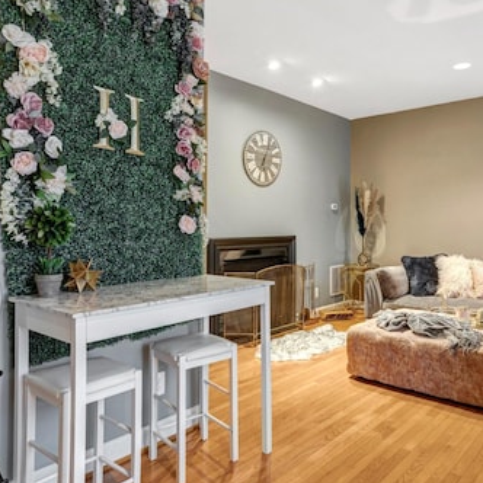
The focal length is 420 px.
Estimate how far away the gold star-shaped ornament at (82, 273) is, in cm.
193.5
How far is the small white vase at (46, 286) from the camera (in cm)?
182.0
